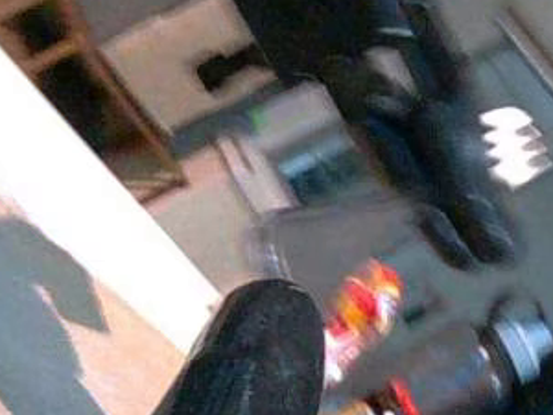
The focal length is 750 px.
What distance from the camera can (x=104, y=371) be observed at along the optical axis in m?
0.293

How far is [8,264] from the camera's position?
0.896 ft

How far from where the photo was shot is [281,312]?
0.087 meters

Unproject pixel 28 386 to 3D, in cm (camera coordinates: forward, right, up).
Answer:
(23.3, -7.3, -5.4)

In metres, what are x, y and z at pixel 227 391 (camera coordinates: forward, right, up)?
(0.069, -0.004, -0.017)

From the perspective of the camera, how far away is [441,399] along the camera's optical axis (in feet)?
2.165

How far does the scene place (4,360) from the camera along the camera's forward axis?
0.230m

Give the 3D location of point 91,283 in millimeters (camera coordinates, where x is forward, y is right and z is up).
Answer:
(342, -80, -34)

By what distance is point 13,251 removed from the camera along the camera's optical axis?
11.21 inches

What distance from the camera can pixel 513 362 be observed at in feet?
2.165

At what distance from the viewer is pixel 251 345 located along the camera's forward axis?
0.077 metres

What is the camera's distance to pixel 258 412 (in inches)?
2.69
